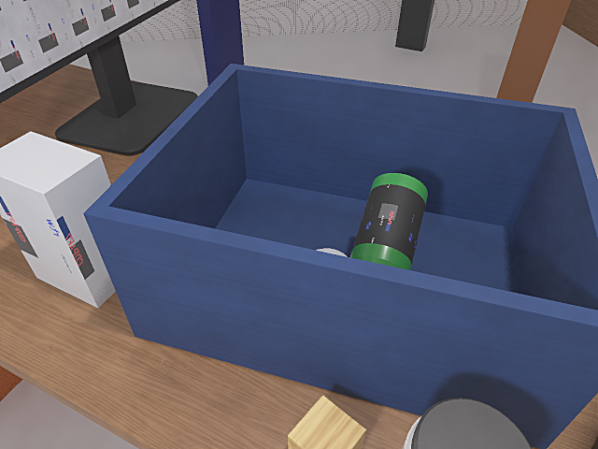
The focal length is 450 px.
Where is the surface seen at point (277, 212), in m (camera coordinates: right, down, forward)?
(-0.028, -0.016, 0.616)

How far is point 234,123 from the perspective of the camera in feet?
1.919

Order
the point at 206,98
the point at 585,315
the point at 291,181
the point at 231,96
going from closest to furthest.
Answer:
the point at 585,315, the point at 206,98, the point at 231,96, the point at 291,181

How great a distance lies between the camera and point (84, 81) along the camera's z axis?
3.015ft

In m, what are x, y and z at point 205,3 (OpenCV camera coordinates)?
(-0.516, -1.214, 2.495)

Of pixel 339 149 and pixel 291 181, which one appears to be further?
pixel 291 181

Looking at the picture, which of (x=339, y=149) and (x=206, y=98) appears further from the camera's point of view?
(x=339, y=149)

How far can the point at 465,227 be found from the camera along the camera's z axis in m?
0.595

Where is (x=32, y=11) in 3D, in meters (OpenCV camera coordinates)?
(-0.338, -0.269, 0.575)

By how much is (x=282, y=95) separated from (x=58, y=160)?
0.267 meters

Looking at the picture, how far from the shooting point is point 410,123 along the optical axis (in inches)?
21.27

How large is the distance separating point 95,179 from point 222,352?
209 millimetres

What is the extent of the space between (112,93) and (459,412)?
71.5cm

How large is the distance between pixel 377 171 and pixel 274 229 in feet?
0.513

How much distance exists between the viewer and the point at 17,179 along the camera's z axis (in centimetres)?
40.9

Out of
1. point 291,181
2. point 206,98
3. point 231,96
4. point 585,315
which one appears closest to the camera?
point 585,315

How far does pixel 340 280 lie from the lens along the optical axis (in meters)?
0.323

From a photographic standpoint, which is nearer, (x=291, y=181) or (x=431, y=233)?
(x=431, y=233)

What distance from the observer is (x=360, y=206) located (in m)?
0.627

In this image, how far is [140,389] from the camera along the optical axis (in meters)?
0.433

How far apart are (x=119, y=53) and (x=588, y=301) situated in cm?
74.5

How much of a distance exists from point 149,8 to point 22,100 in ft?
1.003

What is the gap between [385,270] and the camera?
0.316 m
